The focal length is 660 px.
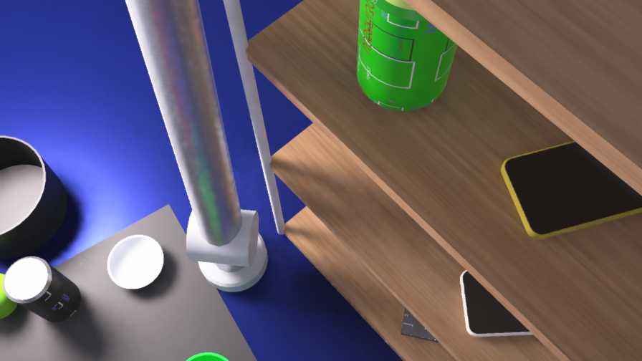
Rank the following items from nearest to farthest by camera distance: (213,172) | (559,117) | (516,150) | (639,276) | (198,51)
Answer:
1. (559,117)
2. (639,276)
3. (516,150)
4. (198,51)
5. (213,172)

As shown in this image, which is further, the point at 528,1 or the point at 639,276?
the point at 639,276

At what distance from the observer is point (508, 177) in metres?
0.54

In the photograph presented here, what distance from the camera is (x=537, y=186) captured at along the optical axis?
53.5cm

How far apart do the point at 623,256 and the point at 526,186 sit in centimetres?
9.0

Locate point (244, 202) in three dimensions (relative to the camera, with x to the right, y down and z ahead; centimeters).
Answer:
(-12.4, 3.5, 107.6)

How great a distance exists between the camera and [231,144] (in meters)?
1.12

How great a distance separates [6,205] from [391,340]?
654 millimetres

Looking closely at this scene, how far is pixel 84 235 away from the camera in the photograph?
1.06m

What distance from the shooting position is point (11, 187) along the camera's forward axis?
3.581 ft

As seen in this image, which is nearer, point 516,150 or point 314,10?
point 516,150

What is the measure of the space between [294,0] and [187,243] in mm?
563

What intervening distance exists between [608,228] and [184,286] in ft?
2.20

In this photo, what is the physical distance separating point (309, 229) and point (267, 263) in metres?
0.08

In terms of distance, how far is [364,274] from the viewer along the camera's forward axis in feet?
3.30

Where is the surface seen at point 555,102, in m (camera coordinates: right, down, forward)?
(0.108, -0.036, 0.305)

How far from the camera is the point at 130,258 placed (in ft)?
3.39

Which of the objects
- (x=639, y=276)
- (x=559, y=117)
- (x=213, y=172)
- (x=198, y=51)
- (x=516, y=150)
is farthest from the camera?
(x=213, y=172)

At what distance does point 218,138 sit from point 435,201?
11.03 inches

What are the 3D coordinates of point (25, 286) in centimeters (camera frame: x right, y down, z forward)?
(-40.0, 14.4, 89.7)

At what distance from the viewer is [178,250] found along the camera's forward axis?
1.04m

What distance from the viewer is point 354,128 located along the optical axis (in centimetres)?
57.0

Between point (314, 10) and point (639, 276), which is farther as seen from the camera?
point (314, 10)
